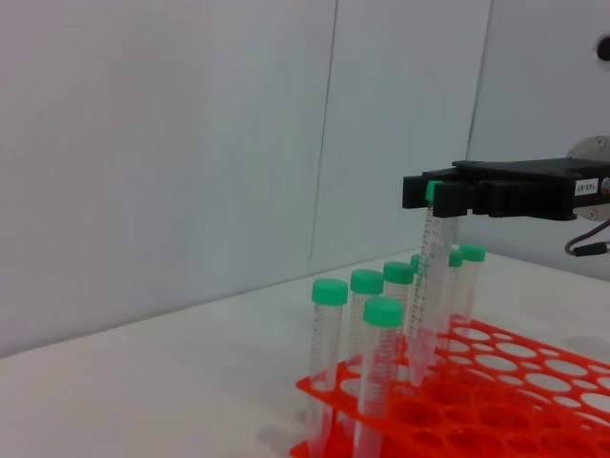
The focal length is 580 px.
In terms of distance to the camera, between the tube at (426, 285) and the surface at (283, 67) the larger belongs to the surface at (283, 67).
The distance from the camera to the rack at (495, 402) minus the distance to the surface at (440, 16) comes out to -0.460 metres.
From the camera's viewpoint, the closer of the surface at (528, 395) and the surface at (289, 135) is the surface at (528, 395).
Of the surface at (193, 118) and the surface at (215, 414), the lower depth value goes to the surface at (215, 414).
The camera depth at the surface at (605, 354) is 0.586 metres.
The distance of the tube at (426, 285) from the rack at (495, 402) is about 0.081 metres.
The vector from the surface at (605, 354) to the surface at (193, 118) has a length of 0.467 metres.
